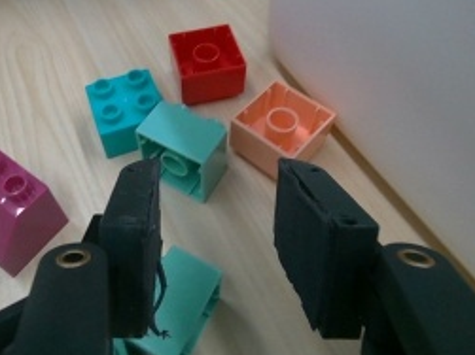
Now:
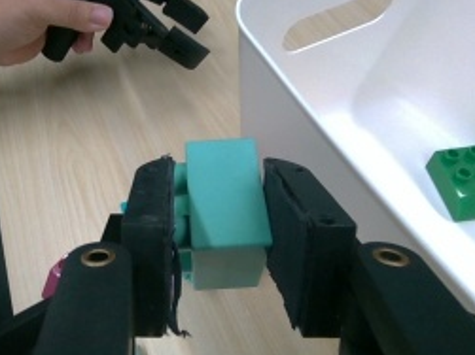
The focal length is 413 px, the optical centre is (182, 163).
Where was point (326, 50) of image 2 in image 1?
out of view
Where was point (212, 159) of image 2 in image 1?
moved
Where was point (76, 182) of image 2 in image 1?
[20, 71]
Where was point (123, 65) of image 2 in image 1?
out of view
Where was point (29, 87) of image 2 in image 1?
out of view
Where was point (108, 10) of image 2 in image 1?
out of view
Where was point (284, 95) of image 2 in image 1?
out of view
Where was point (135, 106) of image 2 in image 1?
out of view
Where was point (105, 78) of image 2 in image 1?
out of view
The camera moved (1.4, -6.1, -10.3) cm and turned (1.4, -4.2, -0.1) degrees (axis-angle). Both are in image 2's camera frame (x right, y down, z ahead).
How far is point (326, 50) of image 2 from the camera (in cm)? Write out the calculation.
Same point in image 1: out of view, so can't triangulate
Depth by eye ~ 28.1 cm
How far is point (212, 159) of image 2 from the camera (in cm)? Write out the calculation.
Same point in image 1: it moved, so can't triangulate
Depth by eye ~ 11.1 cm
